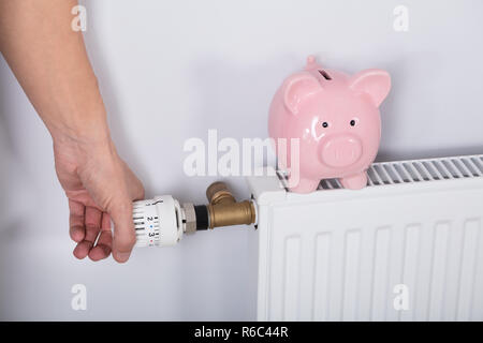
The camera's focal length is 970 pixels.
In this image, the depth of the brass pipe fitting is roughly 100.4 cm.
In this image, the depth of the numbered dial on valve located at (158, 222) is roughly 96.9 cm.
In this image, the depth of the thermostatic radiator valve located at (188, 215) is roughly 99.6 cm.
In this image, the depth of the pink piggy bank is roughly 92.7 cm.
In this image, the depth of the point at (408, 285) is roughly 106.4 cm.
